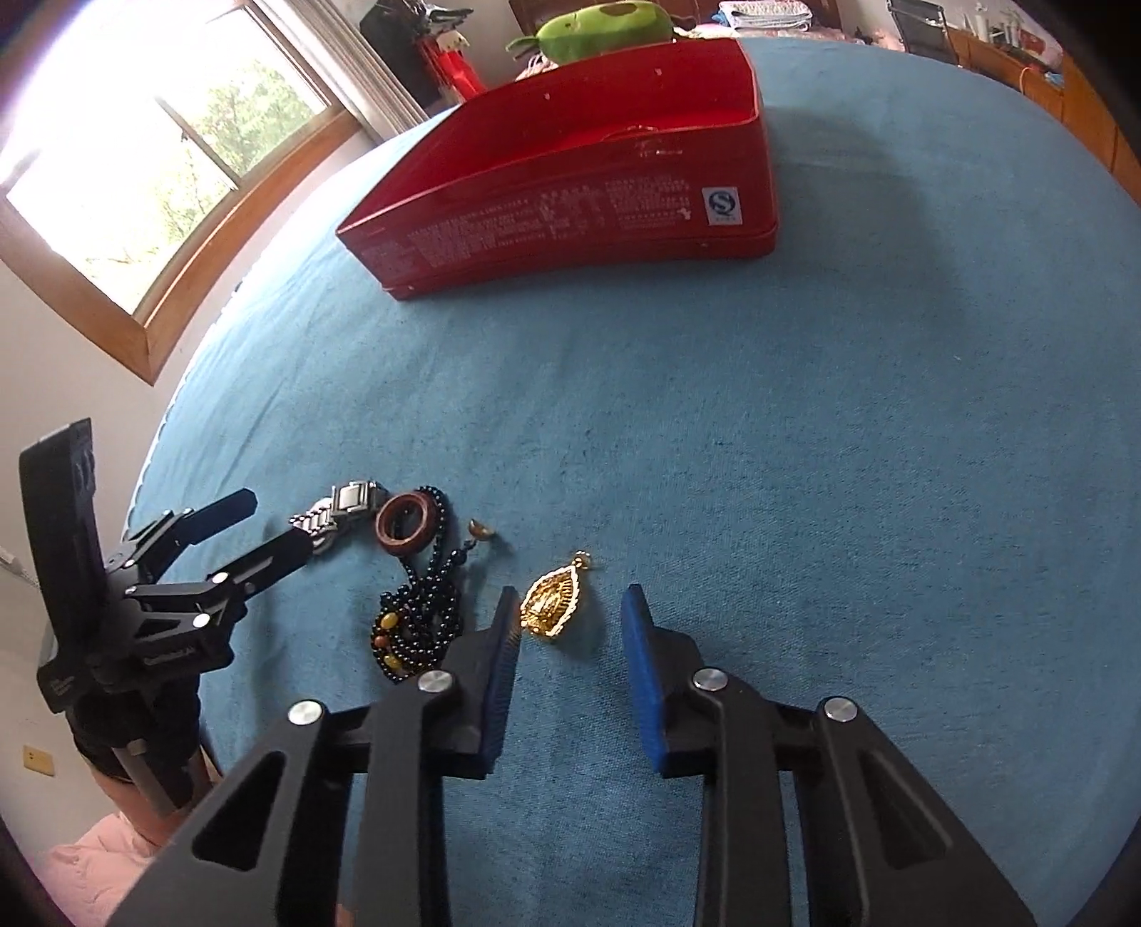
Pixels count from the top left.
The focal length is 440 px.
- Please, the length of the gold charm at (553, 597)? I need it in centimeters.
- 3 cm
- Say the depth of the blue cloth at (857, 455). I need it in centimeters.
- 12 cm
